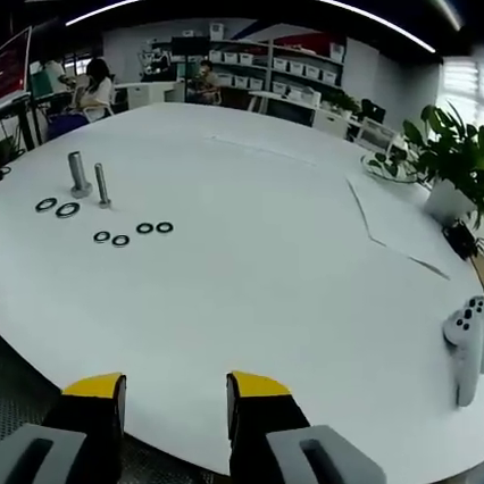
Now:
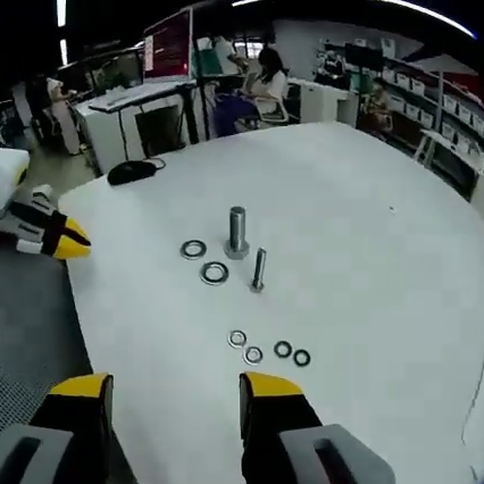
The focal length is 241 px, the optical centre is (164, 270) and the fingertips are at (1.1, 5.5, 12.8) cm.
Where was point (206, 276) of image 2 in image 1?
[61, 213]
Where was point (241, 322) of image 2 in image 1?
[100, 227]
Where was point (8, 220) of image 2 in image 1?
out of view
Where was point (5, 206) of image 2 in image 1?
out of view
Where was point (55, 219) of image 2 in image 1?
out of view
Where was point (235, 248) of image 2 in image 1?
[80, 188]
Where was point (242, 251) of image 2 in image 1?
[86, 188]
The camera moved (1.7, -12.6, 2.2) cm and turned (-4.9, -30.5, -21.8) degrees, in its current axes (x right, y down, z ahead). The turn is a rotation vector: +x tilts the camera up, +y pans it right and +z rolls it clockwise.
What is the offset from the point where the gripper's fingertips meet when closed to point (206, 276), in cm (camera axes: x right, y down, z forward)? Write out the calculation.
Same point in image 1: (61, 213)
Lens distortion: too large to triangulate
Estimated depth ~ 29.3 cm
Right of the camera = (x - centre x) * depth / focal length = (206 - 164) * 29.3 / 241 = 5.1 cm
Down from the camera = (y - centre y) * depth / focal length = (276 - 270) * 29.3 / 241 = 0.7 cm
From the fingertips = (right, down, depth) - fingertips = (5.1, 0.7, 29.3) - (1.1, 5.5, 12.8) = (4.0, -4.8, 16.5) cm
Would the fingertips close on that exact spot? no
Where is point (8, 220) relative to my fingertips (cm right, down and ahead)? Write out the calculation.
Same point in image 1: out of view, so can't triangulate
Estimated depth ~ 22.5 cm
Right of the camera ~ -17.5 cm
Down from the camera ~ -5.5 cm
From the fingertips = (right, down, depth) - fingertips = (-17.5, -5.5, 22.5) - (1.1, 5.5, 12.8) = (-18.6, -11.0, 9.7) cm
Would the fingertips close on that exact spot? no
